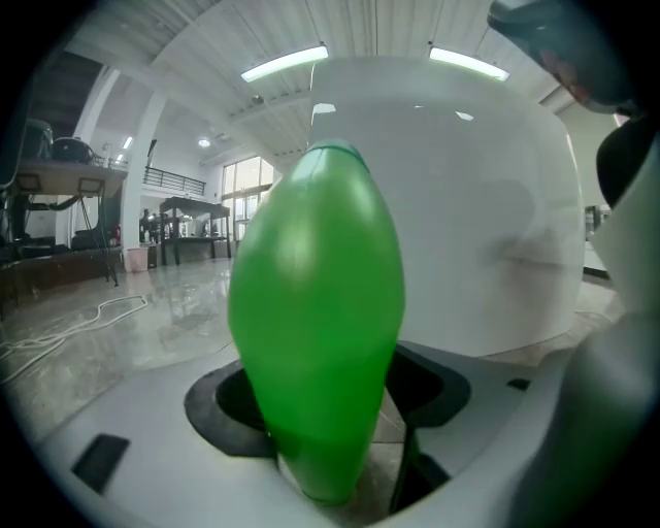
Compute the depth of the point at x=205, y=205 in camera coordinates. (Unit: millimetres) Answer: About 1812 mm from the camera.
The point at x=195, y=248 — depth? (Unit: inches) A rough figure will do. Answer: Roughly 80 in.
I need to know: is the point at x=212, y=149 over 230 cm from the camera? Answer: Yes
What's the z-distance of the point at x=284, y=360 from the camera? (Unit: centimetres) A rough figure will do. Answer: The camera is 8 cm from the point at x=284, y=360.
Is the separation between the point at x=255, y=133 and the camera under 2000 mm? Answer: No
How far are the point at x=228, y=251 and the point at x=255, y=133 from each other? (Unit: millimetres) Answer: Looks like 2920 mm.
